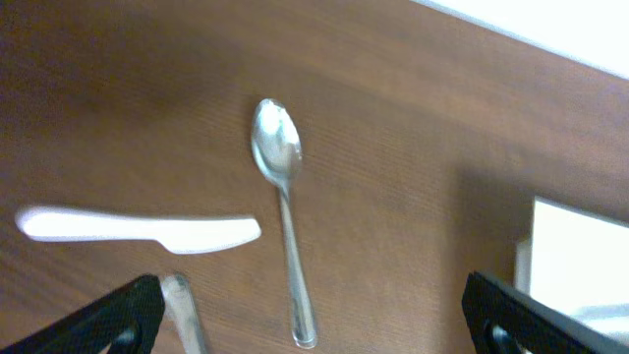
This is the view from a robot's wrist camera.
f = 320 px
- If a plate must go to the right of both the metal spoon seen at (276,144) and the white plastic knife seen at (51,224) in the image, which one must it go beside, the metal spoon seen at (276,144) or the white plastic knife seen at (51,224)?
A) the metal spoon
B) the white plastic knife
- A) the metal spoon
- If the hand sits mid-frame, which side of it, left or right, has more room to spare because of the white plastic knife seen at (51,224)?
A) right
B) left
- A) right
